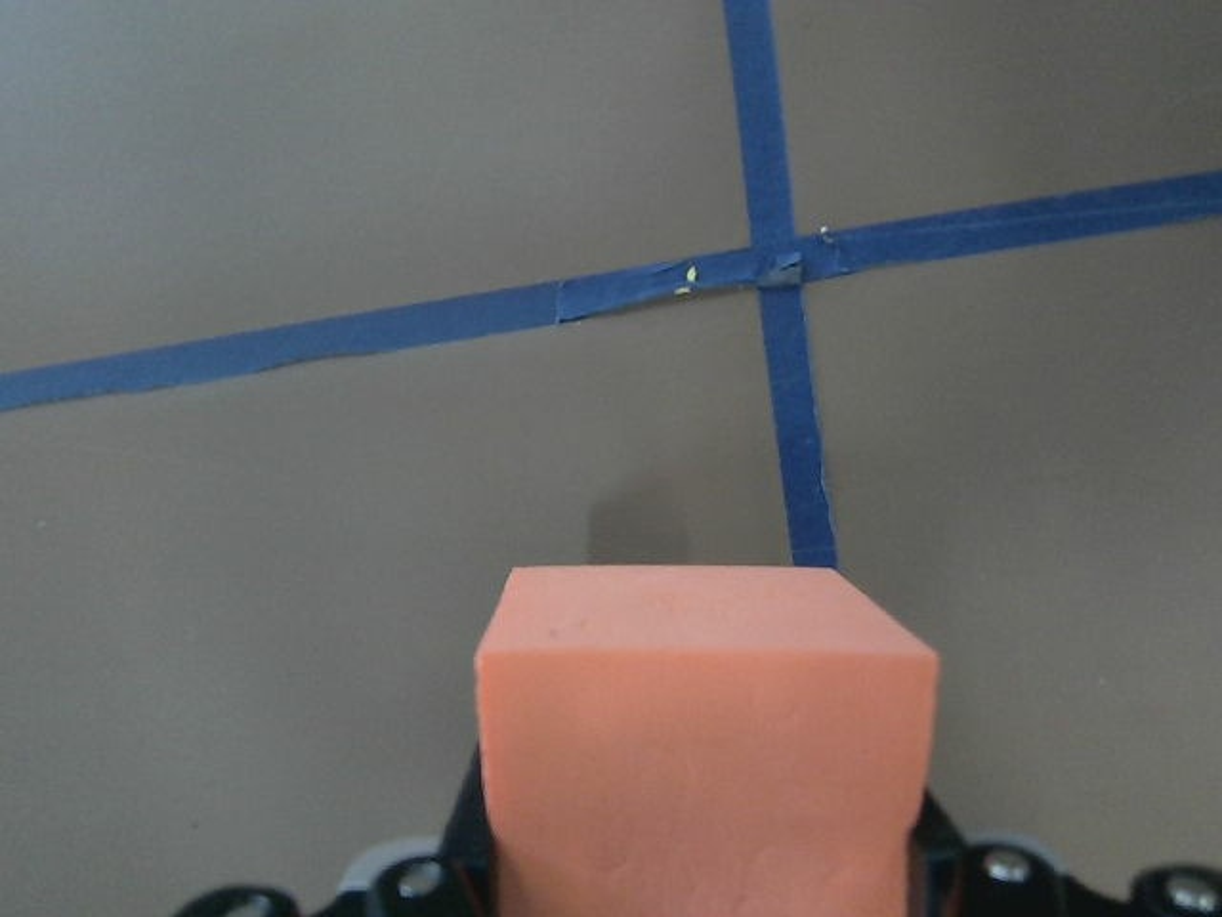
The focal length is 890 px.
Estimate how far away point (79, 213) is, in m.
0.21
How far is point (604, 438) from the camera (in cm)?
20.2
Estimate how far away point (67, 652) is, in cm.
21.8
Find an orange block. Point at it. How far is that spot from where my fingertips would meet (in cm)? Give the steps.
Where the fingertips would meet: at (680, 781), depth ≈ 16.0 cm
Orange block: at (707, 736), depth ≈ 11.7 cm
Ahead = object depth - fingertip depth = 11.7 - 16.0 = -4.3 cm
Right of the fingertips ≈ 0.0 cm
Down from the fingertips ≈ -2.2 cm
Distance = sqrt(ahead^2 + right^2 + down^2) = sqrt((-4.3)^2 + 0.0^2 + (-2.2)^2) = 4.8 cm
